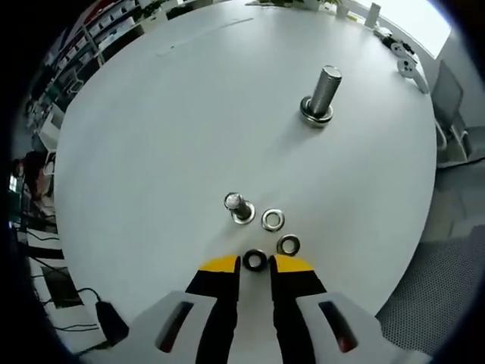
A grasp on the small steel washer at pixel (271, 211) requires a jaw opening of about 0.7 inches.
